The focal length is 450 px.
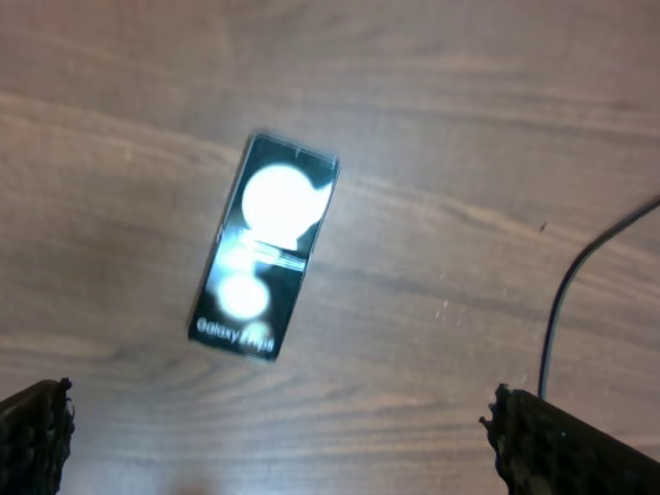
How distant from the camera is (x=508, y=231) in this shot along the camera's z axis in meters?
0.388

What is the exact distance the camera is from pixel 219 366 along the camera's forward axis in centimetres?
33.1

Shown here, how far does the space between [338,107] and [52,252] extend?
0.778 ft

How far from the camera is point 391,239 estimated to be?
363mm

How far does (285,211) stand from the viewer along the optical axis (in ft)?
1.094

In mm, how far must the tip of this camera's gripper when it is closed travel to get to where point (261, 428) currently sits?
271

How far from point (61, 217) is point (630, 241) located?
1.545 ft

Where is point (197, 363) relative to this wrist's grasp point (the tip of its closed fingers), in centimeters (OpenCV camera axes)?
(-9.0, 5.3, 23.2)

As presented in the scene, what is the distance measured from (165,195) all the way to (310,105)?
0.129 metres

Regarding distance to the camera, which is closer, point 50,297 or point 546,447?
point 546,447

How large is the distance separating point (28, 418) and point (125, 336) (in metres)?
0.257

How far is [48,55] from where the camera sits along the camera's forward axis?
11.62 inches

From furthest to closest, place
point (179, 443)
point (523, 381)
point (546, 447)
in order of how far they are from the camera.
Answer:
point (523, 381) → point (179, 443) → point (546, 447)

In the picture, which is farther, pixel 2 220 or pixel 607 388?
pixel 607 388

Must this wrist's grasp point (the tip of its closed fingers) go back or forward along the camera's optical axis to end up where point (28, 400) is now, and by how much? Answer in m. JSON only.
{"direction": "back", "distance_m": 0.018}

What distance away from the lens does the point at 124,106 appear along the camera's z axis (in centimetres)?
30.9

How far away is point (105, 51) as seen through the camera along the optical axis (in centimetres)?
30.5

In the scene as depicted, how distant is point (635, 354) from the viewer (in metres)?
0.425

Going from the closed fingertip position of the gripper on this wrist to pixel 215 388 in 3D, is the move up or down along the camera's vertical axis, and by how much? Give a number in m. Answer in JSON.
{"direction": "down", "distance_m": 0.073}

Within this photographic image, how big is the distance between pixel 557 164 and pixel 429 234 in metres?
0.131

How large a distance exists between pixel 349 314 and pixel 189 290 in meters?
0.126

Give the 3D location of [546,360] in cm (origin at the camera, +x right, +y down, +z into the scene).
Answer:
(18.5, 9.8, 40.2)

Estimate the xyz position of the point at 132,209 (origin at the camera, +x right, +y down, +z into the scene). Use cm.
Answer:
(-14.3, -2.8, 31.2)

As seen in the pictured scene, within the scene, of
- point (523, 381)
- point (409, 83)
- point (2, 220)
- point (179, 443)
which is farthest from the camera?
point (523, 381)

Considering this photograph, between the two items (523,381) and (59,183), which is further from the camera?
(523,381)

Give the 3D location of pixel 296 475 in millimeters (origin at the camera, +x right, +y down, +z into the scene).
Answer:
(-27, 179, 349)

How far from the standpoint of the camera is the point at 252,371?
0.337 metres
